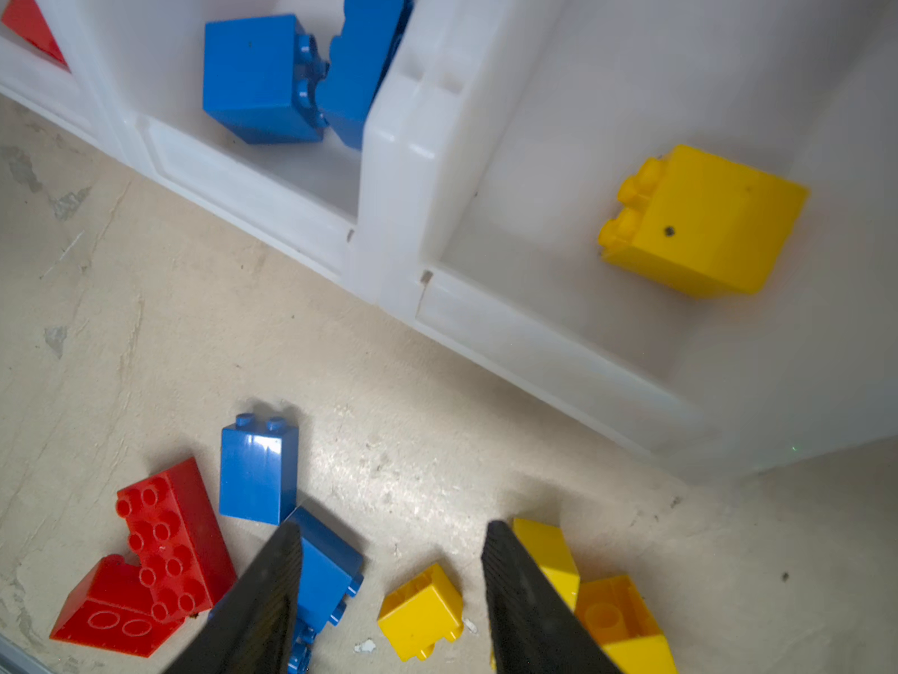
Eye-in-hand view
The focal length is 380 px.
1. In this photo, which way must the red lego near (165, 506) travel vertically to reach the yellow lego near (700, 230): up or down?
Up.
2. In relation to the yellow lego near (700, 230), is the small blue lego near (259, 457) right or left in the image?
Left.
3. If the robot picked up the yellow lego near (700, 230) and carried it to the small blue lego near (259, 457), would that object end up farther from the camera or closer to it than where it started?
Farther.
